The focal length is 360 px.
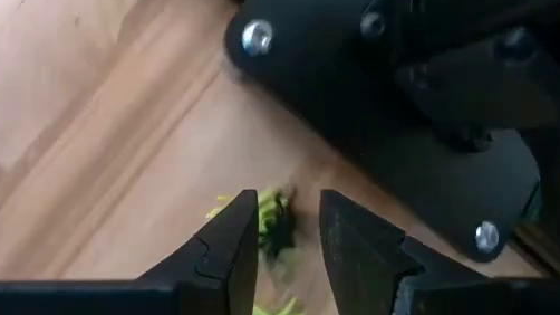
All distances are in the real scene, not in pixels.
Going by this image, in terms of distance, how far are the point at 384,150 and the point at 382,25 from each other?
40 millimetres

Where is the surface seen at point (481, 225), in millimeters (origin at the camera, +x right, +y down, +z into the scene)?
(71, 24, 133)

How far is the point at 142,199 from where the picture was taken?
0.117m

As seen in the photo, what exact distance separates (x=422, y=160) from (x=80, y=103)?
4.47 inches

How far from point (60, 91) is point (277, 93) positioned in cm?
6.8

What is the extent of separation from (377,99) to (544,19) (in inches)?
2.06

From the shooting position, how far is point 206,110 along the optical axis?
12.4 centimetres

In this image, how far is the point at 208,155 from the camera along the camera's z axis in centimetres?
12.4

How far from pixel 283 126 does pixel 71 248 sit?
8.1 centimetres

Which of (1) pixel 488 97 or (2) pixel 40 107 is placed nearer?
(1) pixel 488 97

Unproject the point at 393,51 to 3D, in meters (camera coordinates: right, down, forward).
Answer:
(0.035, -0.033, 0.113)

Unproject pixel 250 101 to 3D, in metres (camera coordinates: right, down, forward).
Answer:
(-0.011, -0.020, 0.129)

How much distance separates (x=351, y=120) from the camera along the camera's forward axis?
11.6 centimetres

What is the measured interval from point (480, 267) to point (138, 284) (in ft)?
0.551

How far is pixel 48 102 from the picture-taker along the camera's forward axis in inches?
4.22

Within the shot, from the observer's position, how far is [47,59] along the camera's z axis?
10.7cm

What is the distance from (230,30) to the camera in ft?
0.336

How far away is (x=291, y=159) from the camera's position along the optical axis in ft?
0.442

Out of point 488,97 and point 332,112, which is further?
point 332,112

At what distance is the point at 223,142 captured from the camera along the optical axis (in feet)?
0.414
